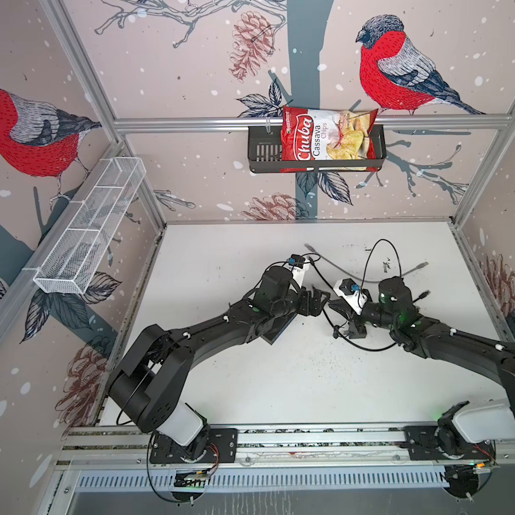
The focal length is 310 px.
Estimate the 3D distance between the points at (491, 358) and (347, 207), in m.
0.843
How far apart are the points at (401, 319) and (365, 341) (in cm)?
26.6
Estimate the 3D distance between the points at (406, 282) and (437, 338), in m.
0.488
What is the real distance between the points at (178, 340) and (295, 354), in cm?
48.7
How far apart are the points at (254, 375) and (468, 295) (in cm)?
74.0
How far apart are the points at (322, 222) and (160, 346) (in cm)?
90.0
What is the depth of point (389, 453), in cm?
73.4
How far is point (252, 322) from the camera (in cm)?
62.0
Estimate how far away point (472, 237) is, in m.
1.203
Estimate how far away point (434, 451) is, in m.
0.730
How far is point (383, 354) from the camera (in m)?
0.890
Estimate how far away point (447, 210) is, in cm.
126.1
